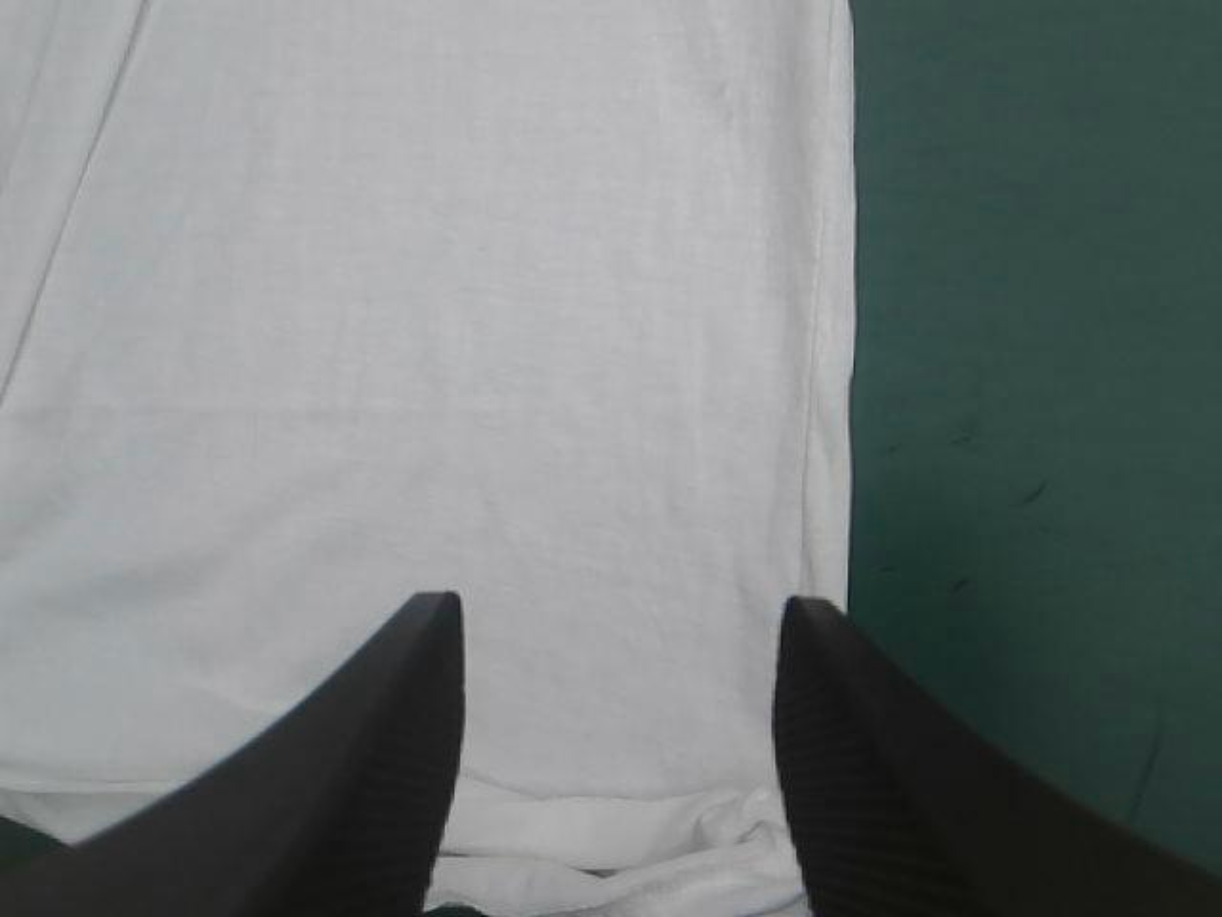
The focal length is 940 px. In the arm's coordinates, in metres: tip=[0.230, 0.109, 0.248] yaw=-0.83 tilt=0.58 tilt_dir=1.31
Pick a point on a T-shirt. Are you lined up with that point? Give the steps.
T-shirt: at (422, 344)
Spot straight below the gripper: (795, 591)
Error right in the picture ≈ -0.122 m
Error up in the picture ≈ 0.077 m
Picture right, in the arm's axes = (cos(yaw), sin(yaw)) = (cos(-0.83), sin(-0.83)) = (0.675, -0.738)
Picture up, in the arm's axes = (-sin(yaw), cos(yaw)) = (0.738, 0.675)
Move = error right * picture right + error up * picture up = -0.122 * (0.675, -0.738) + 0.077 * (0.738, 0.675) = (-0.026, 0.142) m
Goal = tip + move = (0.230, 0.109) + (-0.026, 0.142) = (0.204, 0.251) m
Distance to move = sqrt((-0.026)^2 + 0.142^2) = 0.144 m
Lined up (within 0.02 m)? 0.144 >= 0.02, so no
